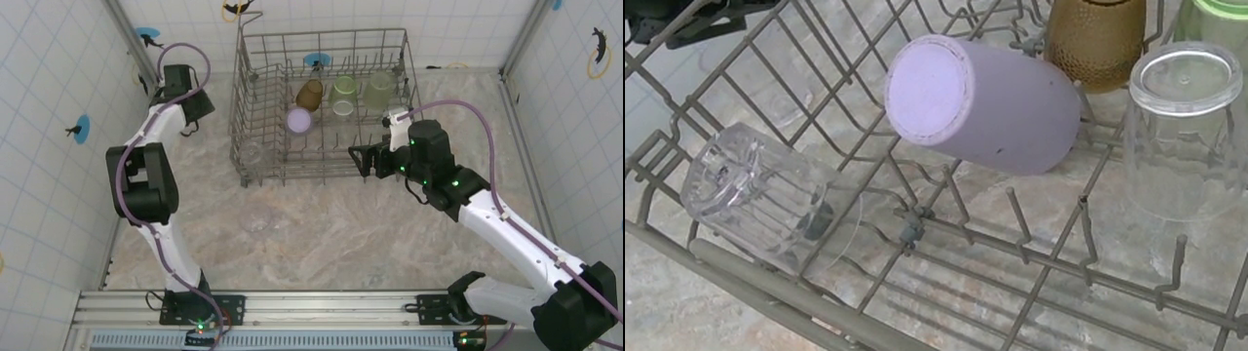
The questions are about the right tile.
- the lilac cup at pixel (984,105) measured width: 6.9 centimeters.
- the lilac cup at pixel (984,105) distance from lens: 29.1 centimeters.
